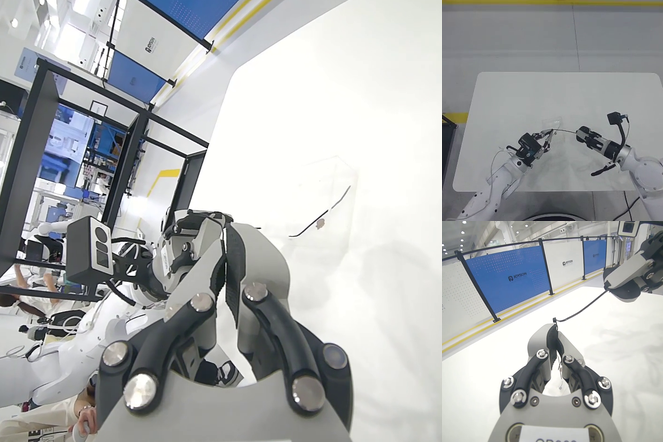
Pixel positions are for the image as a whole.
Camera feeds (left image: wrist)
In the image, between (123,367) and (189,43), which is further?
(189,43)

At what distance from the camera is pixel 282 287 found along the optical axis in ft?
0.29

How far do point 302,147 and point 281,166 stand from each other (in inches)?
1.76

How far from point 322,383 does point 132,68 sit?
453.3cm

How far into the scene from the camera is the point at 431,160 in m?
0.20

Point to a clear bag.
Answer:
(330, 190)

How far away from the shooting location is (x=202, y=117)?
7.937 ft

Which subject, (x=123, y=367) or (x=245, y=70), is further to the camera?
(x=245, y=70)

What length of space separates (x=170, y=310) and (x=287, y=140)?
0.36 meters

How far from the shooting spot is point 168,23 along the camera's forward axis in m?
2.67

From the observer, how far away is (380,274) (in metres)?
0.21

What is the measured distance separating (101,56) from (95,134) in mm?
1327

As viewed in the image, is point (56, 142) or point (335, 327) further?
point (56, 142)

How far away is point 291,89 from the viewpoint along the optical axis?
40.9 cm

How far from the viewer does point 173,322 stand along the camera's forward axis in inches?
2.96

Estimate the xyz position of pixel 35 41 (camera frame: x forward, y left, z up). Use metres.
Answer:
(3.446, 2.909, 2.808)

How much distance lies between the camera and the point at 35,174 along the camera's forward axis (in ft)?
2.97

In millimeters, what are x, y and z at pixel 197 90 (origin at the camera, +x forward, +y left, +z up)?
(2835, 296, 1592)
